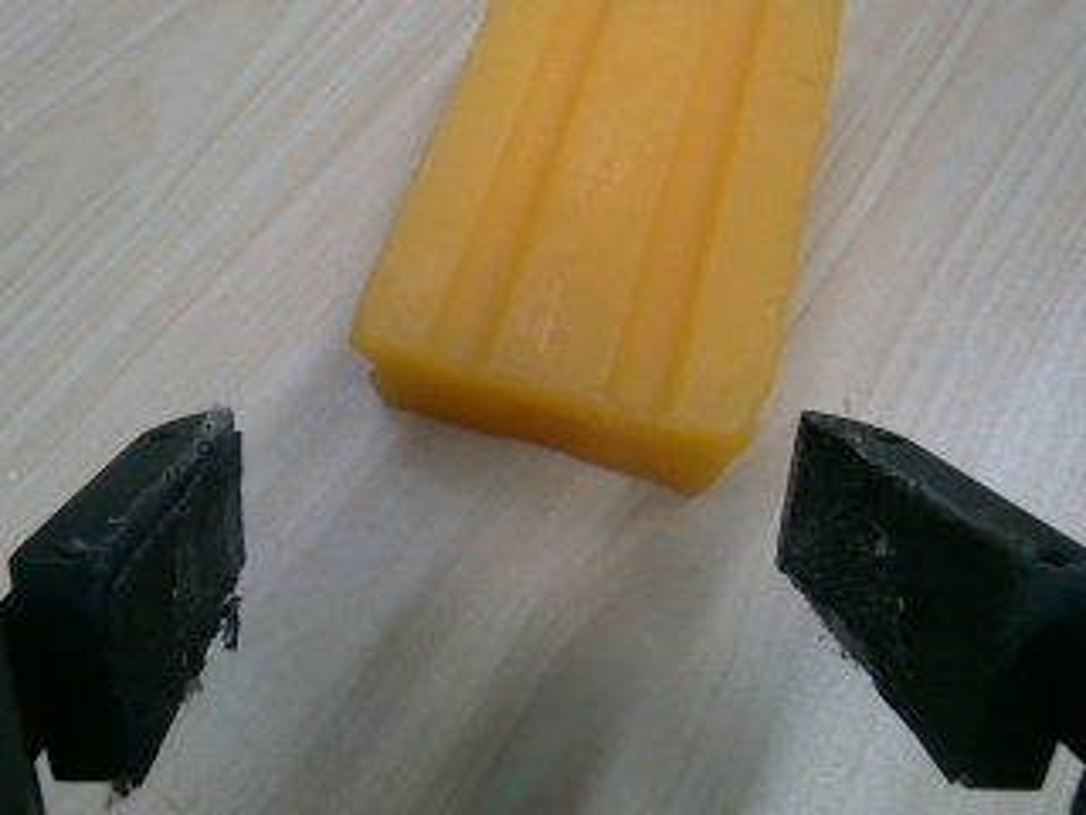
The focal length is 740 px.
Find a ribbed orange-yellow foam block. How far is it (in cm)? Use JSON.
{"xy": [575, 303], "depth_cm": 12.5}
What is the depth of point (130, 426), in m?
0.159
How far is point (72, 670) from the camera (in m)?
0.065
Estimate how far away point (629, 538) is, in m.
0.141
